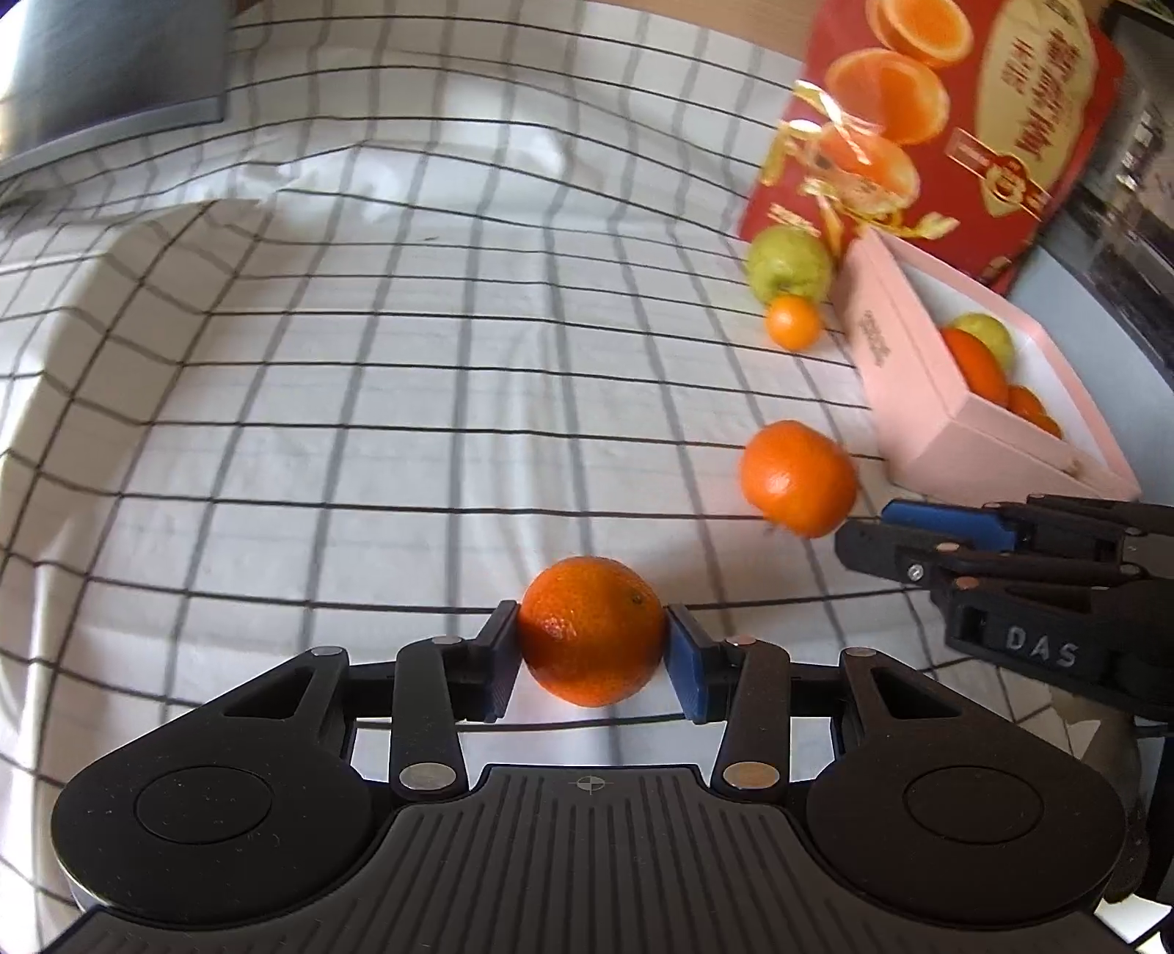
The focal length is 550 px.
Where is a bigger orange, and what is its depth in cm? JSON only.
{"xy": [593, 624], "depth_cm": 12.5}
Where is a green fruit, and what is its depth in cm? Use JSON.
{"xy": [789, 260], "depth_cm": 29.1}
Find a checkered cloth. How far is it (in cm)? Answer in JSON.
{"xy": [348, 356], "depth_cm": 22.9}
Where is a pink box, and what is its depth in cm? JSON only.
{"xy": [952, 445], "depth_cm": 22.4}
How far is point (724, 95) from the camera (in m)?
0.342
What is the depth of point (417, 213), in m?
0.307
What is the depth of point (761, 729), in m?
0.071
